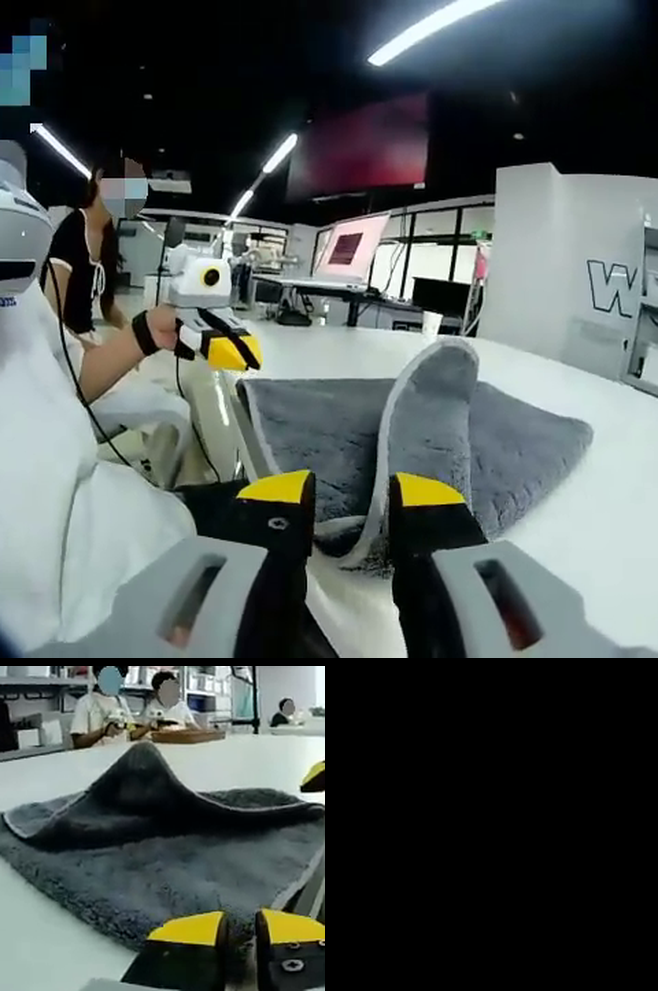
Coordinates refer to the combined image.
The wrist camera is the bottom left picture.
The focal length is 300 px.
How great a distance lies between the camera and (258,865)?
0.696 ft

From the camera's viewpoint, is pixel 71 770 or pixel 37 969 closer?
pixel 37 969

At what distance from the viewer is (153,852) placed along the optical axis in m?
0.248

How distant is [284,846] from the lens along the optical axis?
0.235 m

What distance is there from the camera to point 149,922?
0.166 m

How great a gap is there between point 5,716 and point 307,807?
2.709 m

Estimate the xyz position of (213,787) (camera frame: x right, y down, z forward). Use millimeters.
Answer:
(87, -70, 504)

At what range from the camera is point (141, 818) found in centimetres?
28.5

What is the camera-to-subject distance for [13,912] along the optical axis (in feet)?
0.645

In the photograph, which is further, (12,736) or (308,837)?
(12,736)

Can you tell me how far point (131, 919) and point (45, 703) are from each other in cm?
329.1

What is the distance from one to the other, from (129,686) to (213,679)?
1670 millimetres

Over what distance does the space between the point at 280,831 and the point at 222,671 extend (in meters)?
5.137

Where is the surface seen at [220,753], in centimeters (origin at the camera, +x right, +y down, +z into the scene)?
(19.3, -25.2, 96.7)

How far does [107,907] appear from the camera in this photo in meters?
0.175

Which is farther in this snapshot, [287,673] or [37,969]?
[287,673]

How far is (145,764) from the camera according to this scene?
0.896ft
